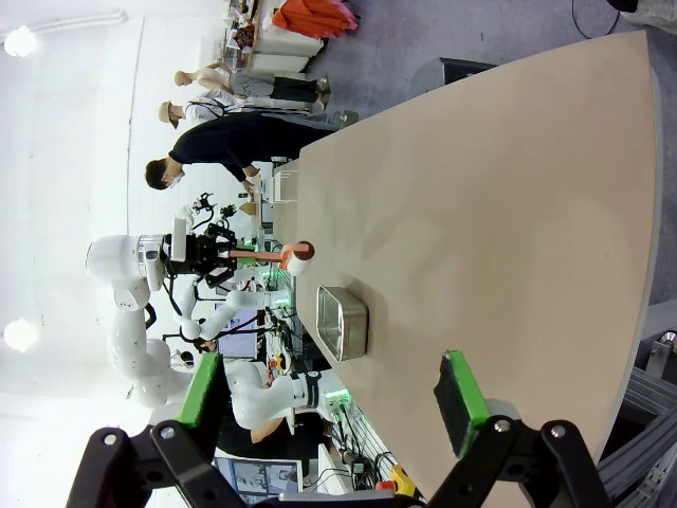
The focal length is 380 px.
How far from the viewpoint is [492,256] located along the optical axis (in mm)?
395

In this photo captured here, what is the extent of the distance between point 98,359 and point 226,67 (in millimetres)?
4169

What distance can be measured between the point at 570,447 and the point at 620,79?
287mm

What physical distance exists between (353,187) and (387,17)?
236.3 centimetres

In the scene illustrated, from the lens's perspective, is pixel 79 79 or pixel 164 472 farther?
pixel 79 79

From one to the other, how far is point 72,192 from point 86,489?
5.300 m

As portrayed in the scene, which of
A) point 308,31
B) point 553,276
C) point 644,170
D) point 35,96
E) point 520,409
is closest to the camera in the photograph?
point 644,170

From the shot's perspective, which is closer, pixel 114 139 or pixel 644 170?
pixel 644 170

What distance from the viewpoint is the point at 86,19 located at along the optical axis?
354.2cm

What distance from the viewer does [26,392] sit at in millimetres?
4002

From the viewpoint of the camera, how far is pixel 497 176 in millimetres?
382

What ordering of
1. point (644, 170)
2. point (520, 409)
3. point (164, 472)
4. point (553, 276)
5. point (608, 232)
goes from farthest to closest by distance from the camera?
point (520, 409), point (553, 276), point (608, 232), point (644, 170), point (164, 472)

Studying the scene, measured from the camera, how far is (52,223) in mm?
3982

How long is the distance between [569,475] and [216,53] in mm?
5442

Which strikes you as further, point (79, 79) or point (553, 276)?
point (79, 79)

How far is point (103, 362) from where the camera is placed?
4486 millimetres

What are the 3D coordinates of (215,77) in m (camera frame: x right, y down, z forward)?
(-1.324, -1.922, 3.583)

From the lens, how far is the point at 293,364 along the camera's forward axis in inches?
89.66

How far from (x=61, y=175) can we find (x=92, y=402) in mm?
3102

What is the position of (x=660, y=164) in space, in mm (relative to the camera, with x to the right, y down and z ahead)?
(237, -71, 206)

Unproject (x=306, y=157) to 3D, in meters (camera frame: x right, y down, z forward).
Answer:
(-0.110, -0.327, 1.187)

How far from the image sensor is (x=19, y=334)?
3926 millimetres

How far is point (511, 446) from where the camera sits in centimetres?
8.6
